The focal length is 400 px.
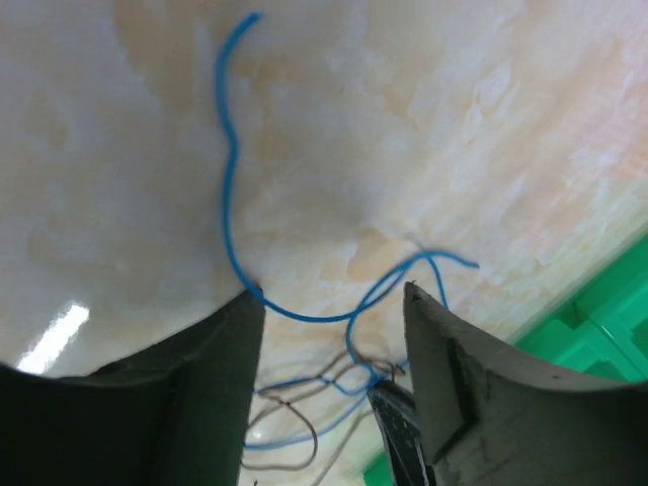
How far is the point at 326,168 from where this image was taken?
13.0 centimetres

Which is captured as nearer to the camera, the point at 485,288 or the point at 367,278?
the point at 367,278

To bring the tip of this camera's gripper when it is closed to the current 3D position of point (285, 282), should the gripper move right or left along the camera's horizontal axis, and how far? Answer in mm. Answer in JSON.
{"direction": "left", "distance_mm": 18}

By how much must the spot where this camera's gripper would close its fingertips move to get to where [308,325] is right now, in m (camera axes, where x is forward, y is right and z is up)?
(0.029, -0.010, -0.018)

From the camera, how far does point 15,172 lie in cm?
8.9

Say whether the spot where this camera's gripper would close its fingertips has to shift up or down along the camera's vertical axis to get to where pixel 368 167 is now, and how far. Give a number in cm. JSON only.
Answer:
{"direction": "up", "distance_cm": 4.6}

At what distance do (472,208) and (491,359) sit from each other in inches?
4.58

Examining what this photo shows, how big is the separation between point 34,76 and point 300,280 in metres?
0.104

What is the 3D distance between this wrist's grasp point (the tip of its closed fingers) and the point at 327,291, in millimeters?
20

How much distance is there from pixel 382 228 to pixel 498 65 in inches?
2.83

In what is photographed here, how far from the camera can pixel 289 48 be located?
0.331 ft

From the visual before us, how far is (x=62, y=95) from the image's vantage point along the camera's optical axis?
0.278 feet

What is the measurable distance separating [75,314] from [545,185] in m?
0.211

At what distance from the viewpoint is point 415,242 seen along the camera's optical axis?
0.178m

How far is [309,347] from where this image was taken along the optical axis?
0.190 meters

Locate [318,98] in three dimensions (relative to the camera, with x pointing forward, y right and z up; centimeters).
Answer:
(11.3, -0.3, 4.2)

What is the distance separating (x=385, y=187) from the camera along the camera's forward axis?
0.148 metres

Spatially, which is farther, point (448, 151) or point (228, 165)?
point (448, 151)

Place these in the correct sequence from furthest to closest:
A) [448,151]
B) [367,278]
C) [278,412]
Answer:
[278,412] → [367,278] → [448,151]

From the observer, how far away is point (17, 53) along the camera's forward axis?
0.254ft

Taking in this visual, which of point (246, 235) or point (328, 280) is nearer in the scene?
point (246, 235)

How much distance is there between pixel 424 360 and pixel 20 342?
0.119 m

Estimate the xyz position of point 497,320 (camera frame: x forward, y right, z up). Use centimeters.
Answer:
(28.1, 12.0, -5.5)

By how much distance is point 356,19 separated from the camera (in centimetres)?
10.5

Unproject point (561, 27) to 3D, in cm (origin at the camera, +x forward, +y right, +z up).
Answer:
(14.1, 8.3, 7.8)

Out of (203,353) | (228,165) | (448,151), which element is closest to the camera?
(203,353)

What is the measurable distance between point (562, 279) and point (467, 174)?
18.1cm
